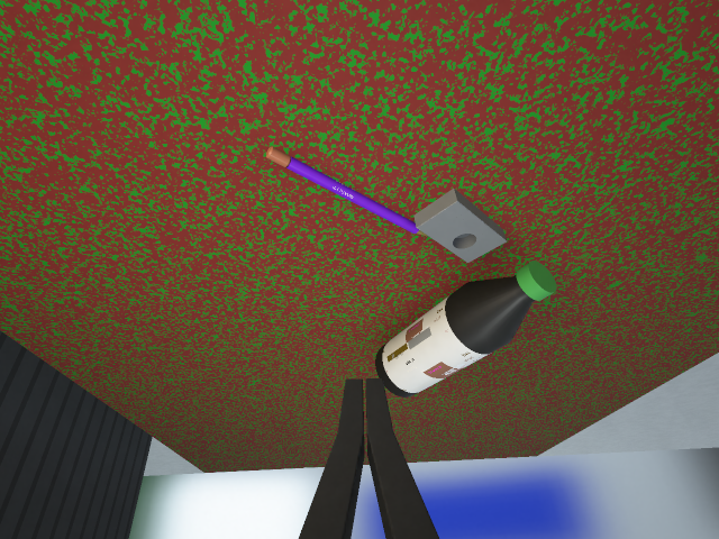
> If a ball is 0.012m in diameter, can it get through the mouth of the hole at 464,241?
yes
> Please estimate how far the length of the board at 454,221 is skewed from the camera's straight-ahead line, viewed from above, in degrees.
about 44°
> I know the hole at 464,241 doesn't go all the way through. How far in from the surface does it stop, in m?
about 0.011m
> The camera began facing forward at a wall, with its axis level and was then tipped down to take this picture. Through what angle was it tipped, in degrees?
about 36°
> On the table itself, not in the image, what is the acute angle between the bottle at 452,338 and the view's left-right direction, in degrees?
about 60°
